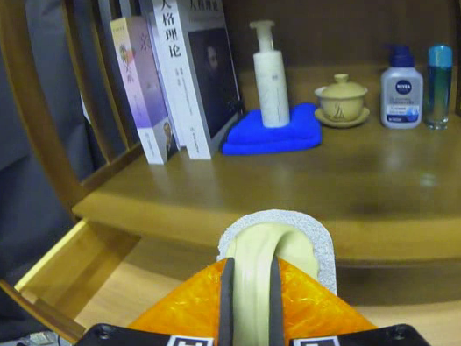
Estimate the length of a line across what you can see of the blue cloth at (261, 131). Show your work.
Real size: about 12.8 cm
Edge pixels: (228, 136), (320, 124)
Apparent size = sqrt((320 - 228)^2 + (136 - 124)^2) = 93 px
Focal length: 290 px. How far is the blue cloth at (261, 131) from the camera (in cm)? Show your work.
Distance = focal length * real size / apparent size = 290 * 12.8 / 93 = 39.9 cm
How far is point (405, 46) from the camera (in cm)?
34.7
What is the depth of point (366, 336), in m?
0.06
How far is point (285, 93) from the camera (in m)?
0.41
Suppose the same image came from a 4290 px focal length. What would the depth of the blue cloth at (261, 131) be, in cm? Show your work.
Distance = focal length * real size / apparent size = 4290 * 12.8 / 93 = 590.5 cm
